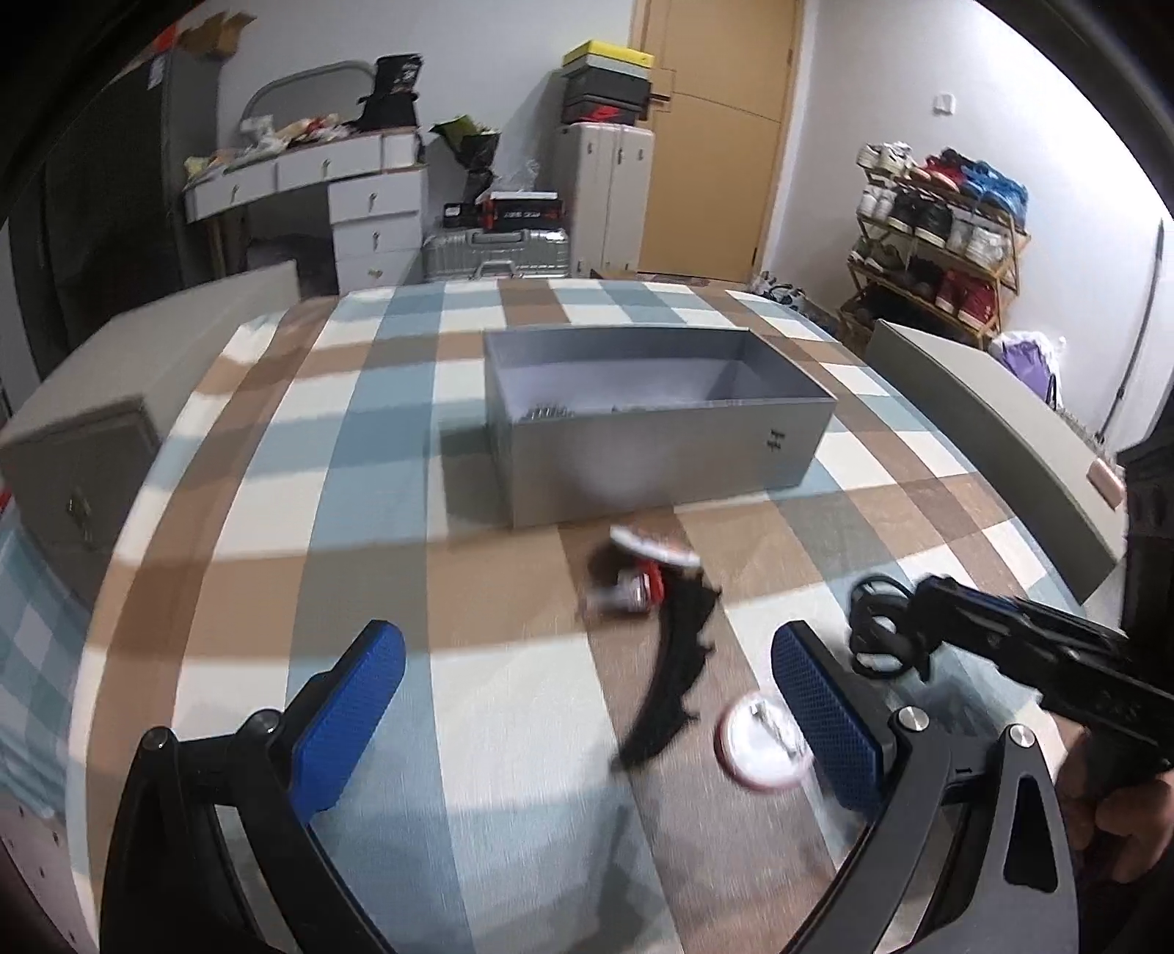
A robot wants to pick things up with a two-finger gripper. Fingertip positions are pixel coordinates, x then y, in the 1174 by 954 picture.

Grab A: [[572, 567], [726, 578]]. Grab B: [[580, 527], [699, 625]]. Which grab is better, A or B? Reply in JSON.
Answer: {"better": "A", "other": "blocked"}

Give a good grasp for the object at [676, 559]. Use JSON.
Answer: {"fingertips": [[571, 588], [718, 571]]}

